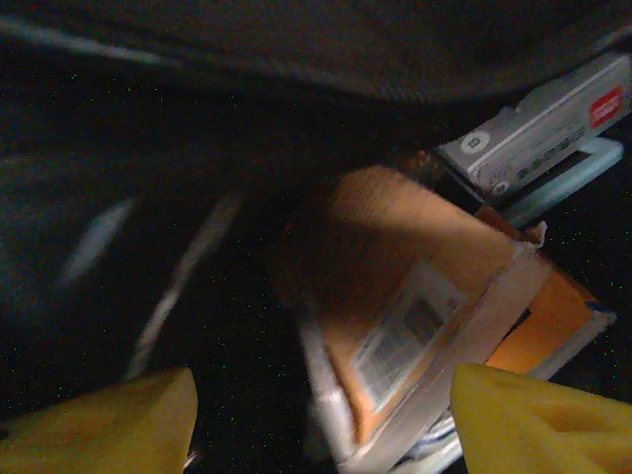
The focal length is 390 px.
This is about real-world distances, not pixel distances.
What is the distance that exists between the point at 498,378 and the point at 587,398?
15 mm

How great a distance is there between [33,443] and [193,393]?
0.04 m

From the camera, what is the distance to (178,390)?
8.3 centimetres

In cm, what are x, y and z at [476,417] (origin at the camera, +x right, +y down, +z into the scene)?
(3.3, 3.8, 8.0)

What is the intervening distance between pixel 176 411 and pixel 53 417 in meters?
0.02

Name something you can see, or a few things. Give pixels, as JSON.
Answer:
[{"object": "orange box", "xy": [425, 286]}]

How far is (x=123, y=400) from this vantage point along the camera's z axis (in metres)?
0.07

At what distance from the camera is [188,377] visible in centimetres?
8.9

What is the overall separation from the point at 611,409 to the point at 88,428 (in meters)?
0.09

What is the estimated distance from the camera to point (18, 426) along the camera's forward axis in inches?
2.56

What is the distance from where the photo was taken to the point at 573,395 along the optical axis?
0.236ft

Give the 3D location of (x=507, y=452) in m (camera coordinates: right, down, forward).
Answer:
(0.033, 0.038, 0.068)

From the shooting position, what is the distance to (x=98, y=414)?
71 millimetres

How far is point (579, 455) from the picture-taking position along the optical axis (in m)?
0.06

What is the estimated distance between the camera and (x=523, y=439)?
0.06m
